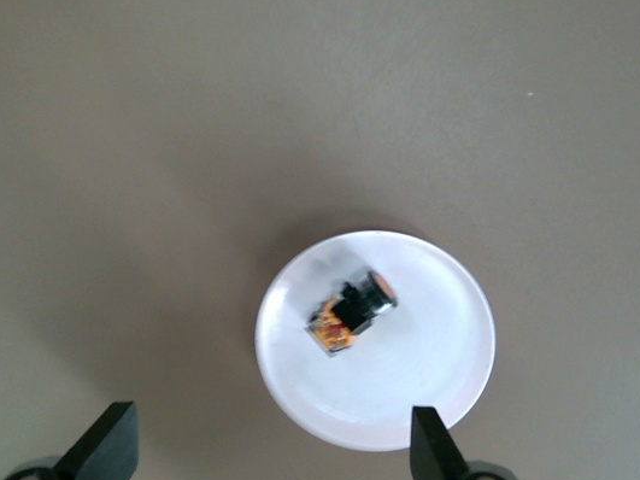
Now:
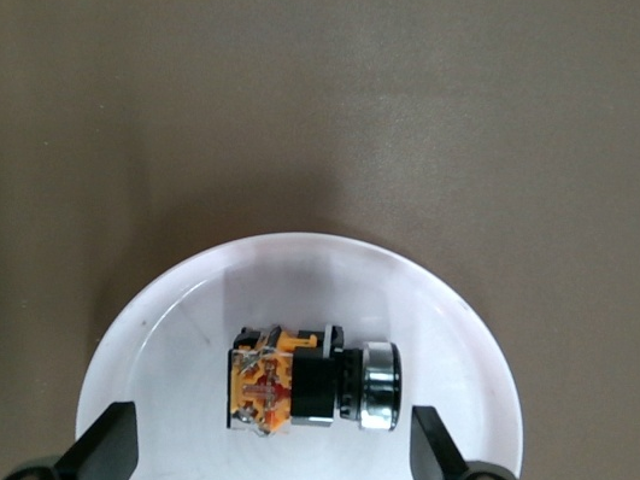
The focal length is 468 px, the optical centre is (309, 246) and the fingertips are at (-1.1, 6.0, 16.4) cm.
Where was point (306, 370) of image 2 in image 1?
[341, 310]
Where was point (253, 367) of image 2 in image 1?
[322, 326]
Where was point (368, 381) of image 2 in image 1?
[367, 297]
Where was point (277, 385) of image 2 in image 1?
[336, 325]
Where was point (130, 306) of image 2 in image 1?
[261, 342]
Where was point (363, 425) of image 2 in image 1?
[380, 314]
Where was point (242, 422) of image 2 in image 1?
[336, 351]
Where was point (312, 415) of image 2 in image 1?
[358, 325]
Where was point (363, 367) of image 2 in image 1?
[361, 291]
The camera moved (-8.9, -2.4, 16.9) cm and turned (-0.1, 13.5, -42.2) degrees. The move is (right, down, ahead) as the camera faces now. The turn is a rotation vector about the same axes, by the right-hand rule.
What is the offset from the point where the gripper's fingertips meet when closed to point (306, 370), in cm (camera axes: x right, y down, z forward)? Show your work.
Match in image 1: (341, 310)
Lens distortion: small
Corrected for the turn = (341, 310) rotated by (0.1, -13.5, 42.2) degrees = (187, 276)
Shift in x = 187 - 306 = -119 px
Pixels from centre = 187 - 309 = -122 px
Depth = (focal length · move right - pixels from centre · move ahead) / shift = (468 · (-8.9) - (-122) · 16.9) / (-119) = (-4165.2 - (-2061.8)) / (-119) = -2103.4 / (-119) = 17.7 cm
Right of the camera = (x - centre x) · depth / focal length = (306 - 309) · 17.7 / 468 = -0.1 cm
Down from the camera = (y - centre y) · depth / focal length = (370 - 246) · 17.7 / 468 = 4.7 cm
Offset = (right, down, depth) - fingertips = (-0.1, 4.7, 17.7) - (-1.1, 6.0, 16.4) = (1.0, -1.3, 1.3) cm
Between the fingers? maybe
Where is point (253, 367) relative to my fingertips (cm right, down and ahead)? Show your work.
Match in image 1: (322, 326)
Lens distortion: small
Corrected for the turn = (322, 326) rotated by (0.1, -13.5, 42.2) degrees = (161, 276)
Shift in x = 161 - 253 = -92 px
Pixels from centre = 161 - 309 = -148 px
Depth = (focal length · move right - pixels from centre · move ahead) / shift = (468 · (-8.9) - (-148) · 16.9) / (-92) = (-4165.2 - (-2501.2)) / (-92) = -1664 / (-92) = 18.1 cm
Right of the camera = (x - centre x) · depth / focal length = (253 - 309) · 18.1 / 468 = -2.2 cm
Down from the camera = (y - centre y) · depth / focal length = (367 - 246) · 18.1 / 468 = 4.7 cm
Offset = (right, down, depth) - fingertips = (-2.2, 4.7, 18.1) - (-1.1, 6.0, 16.4) = (-1.1, -1.3, 1.7) cm
Between the fingers? no
